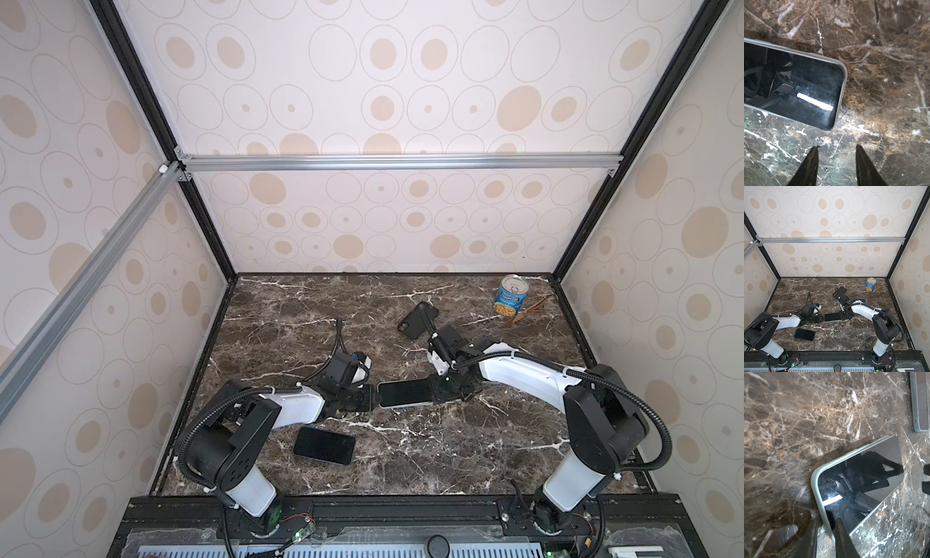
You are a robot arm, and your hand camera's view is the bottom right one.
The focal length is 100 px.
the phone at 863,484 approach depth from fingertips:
1.3 in
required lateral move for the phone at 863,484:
right
